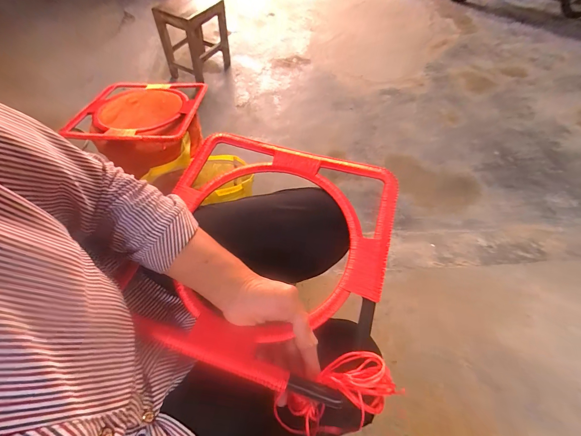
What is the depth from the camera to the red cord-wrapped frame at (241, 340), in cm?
36.8
